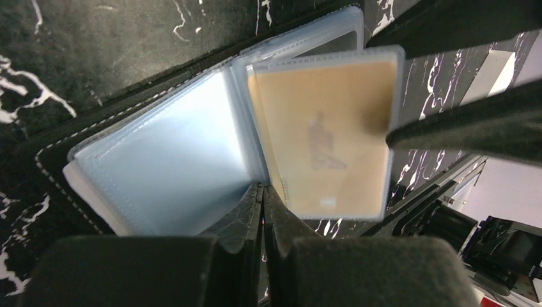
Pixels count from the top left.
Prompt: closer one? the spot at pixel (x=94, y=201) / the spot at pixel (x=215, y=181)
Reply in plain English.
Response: The spot at pixel (x=94, y=201) sits closer.

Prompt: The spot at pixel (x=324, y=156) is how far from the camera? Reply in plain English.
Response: Estimated at 12.4 cm.

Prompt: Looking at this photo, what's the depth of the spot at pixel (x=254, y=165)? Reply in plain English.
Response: I'd say 13.0 cm.

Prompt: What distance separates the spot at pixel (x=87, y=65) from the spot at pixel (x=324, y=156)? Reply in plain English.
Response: Somewhere around 9.4 cm.

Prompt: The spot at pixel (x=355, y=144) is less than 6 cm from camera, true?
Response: no

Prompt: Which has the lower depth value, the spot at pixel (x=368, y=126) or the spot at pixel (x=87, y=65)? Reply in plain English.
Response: The spot at pixel (x=87, y=65) is in front.

